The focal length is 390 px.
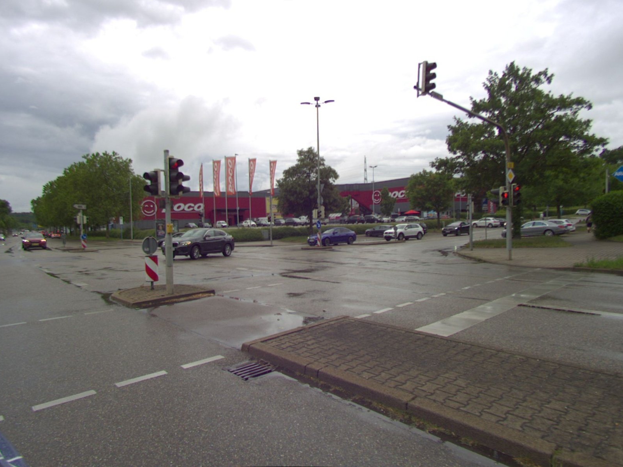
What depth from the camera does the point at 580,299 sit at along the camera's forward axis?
7.64 m

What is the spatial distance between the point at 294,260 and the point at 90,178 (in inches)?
2239

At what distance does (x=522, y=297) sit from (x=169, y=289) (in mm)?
7332

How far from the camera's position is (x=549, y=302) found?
7.19 m

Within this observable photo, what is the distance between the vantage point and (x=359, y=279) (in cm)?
1091

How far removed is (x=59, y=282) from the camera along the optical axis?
11275mm

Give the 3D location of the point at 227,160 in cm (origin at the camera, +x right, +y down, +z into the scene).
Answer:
(-925, -776, 4207)

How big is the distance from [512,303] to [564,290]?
7.89 ft

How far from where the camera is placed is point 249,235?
41489mm

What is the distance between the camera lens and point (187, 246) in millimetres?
19786

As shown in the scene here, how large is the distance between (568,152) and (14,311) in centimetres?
2438

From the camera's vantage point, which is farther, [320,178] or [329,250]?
[320,178]

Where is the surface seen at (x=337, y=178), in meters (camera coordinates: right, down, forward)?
(2.57, -5.48, 39.65)

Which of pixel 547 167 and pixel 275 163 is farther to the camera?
pixel 275 163

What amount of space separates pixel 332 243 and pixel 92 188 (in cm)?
4580

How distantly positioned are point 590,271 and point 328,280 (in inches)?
335

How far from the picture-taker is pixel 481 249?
845 inches

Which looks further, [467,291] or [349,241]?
[349,241]

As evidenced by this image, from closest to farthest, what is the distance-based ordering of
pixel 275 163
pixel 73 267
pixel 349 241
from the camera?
pixel 73 267 → pixel 349 241 → pixel 275 163

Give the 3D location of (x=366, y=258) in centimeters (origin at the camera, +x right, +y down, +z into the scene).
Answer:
(262, 118, 1879)

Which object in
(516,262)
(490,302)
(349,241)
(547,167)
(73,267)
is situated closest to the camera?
(490,302)

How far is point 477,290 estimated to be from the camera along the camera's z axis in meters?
8.76

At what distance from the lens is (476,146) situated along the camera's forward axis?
22225 mm
